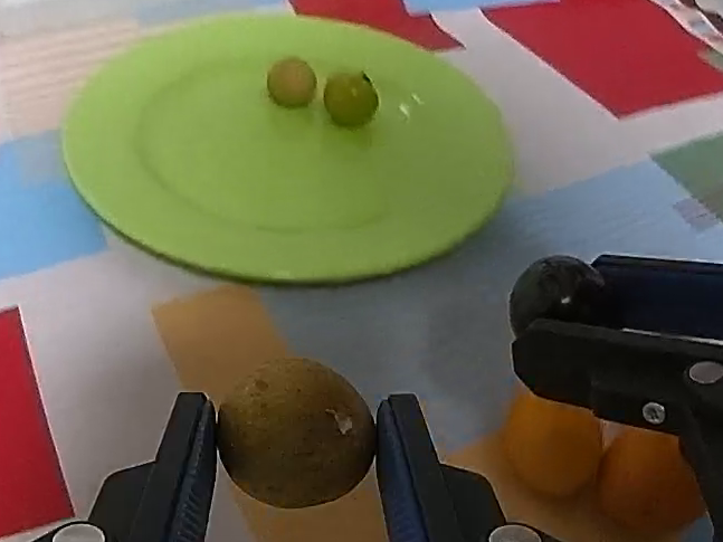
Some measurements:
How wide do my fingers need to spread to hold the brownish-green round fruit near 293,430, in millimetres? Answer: About 26 millimetres.
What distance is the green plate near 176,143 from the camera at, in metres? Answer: It's 0.330 metres away.
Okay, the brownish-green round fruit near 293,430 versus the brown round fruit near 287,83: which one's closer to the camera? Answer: The brownish-green round fruit is nearer the lens.
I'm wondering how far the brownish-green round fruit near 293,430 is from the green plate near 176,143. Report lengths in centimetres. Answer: Roughly 24.4 centimetres.
